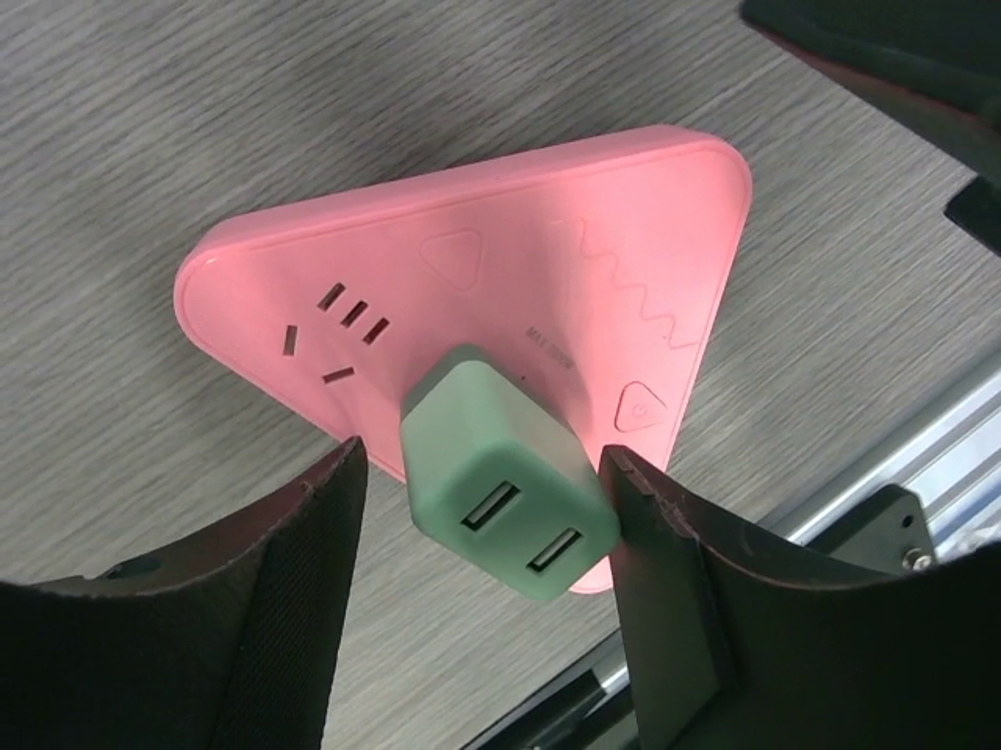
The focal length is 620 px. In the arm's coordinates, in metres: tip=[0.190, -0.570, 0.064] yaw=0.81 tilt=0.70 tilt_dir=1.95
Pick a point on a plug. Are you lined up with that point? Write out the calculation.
Plug: at (505, 491)
Spot straight below the gripper: (488, 453)
Error right in the picture: about -0.008 m, after correcting for the viewing angle (in raw pixels, the point is right of the landing spot)
Error up in the picture: about 0.006 m, after correcting for the viewing angle (in raw pixels, the point is below the landing spot)
Picture right, in the arm's axes = (cos(yaw), sin(yaw)) = (cos(0.81), sin(0.81)) = (0.689, 0.724)
Picture up, in the arm's axes = (-sin(yaw), cos(yaw)) = (-0.724, 0.689)
Move = error right * picture right + error up * picture up = -0.008 * (0.689, 0.724) + 0.006 * (-0.724, 0.689) = (-0.010, -0.002) m
New position = tip + move = (0.190, -0.570) + (-0.010, -0.002) = (0.180, -0.572) m
Length of the move = sqrt((-0.010)^2 + (-0.002)^2) = 0.010 m
Lined up (within 0.02 m)? 0.010 < 0.02, so yes
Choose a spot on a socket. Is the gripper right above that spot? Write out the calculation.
Socket: at (571, 258)
Spot straight below the gripper: (488, 453)
Error right in the picture: about 0.018 m
Error up in the picture: about 0.046 m
Picture right, in the arm's axes = (cos(yaw), sin(yaw)) = (cos(0.81), sin(0.81)) = (0.689, 0.724)
Picture up, in the arm's axes = (-sin(yaw), cos(yaw)) = (-0.724, 0.689)
Move = error right * picture right + error up * picture up = 0.018 * (0.689, 0.724) + 0.046 * (-0.724, 0.689) = (-0.021, 0.045) m
New position = tip + move = (0.190, -0.570) + (-0.021, 0.045) = (0.169, -0.525) m
Length of the move = sqrt((-0.021)^2 + 0.045^2) = 0.050 m
Lined up (within 0.02 m)? 0.050 >= 0.02, so no
